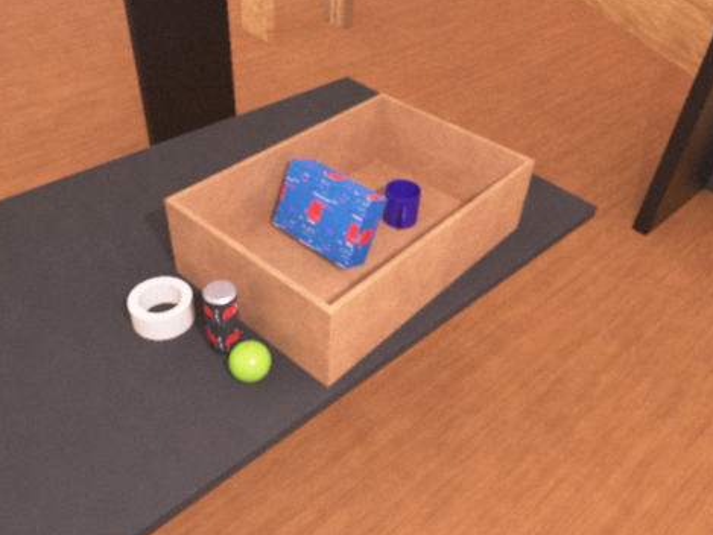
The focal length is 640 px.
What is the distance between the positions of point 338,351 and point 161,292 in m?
0.36

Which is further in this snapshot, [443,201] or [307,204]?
[443,201]

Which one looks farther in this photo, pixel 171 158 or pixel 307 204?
pixel 171 158

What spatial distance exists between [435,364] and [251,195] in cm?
100.2

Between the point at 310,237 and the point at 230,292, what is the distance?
29.4cm

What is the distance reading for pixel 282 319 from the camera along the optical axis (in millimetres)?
1042

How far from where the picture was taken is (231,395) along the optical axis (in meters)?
1.02

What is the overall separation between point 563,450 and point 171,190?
50.44 inches

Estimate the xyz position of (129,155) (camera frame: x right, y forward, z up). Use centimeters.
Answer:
(-54.4, 153.0, 26.8)

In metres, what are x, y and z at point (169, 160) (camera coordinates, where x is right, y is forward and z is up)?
(-0.447, 1.524, 0.256)

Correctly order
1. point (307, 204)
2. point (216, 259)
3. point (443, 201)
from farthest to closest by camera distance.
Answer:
point (443, 201) → point (307, 204) → point (216, 259)

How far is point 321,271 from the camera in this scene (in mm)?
1253

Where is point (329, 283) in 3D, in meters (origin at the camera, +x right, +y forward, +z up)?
(-0.053, 1.228, -0.031)

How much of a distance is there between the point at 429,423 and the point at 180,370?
1000mm

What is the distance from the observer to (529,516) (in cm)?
167.6

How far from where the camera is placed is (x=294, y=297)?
3.218 feet

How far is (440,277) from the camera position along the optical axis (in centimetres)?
119.3

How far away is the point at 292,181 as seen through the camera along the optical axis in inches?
50.06

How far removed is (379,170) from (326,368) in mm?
652

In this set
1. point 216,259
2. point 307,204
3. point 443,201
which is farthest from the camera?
point 443,201

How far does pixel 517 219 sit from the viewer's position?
54.18 inches

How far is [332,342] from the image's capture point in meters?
0.98
